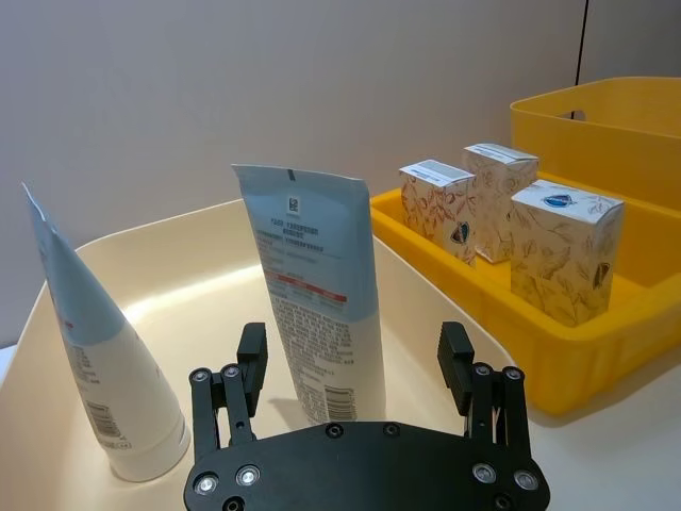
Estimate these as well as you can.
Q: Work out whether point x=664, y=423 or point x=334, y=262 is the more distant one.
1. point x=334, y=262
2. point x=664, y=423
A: 2.
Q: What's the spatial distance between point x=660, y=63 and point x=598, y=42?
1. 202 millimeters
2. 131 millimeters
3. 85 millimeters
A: 2.
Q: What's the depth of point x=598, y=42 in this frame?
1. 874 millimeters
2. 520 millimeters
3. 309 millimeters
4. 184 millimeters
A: 2.
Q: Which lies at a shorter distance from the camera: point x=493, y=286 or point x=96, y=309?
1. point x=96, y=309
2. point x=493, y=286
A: 1.
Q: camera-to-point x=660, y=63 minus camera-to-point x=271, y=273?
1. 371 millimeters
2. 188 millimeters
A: 1.
